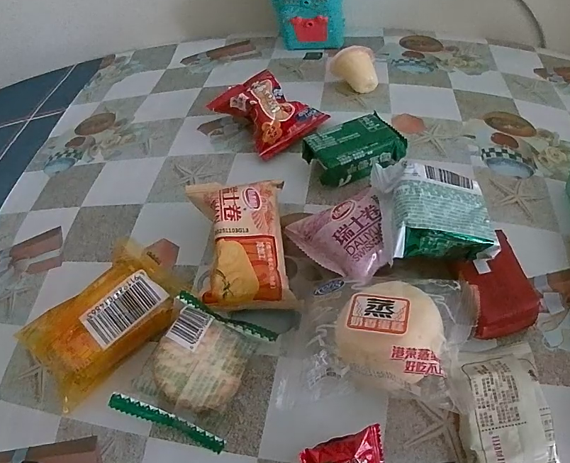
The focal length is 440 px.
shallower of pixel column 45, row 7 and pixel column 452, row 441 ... Pixel column 452, row 441.
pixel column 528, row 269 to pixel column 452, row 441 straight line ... 5 inches.
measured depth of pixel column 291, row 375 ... 9 inches.
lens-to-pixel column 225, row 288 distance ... 10 inches.
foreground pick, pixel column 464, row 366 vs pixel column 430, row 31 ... Pixel column 464, row 366.
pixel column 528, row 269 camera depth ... 11 inches.
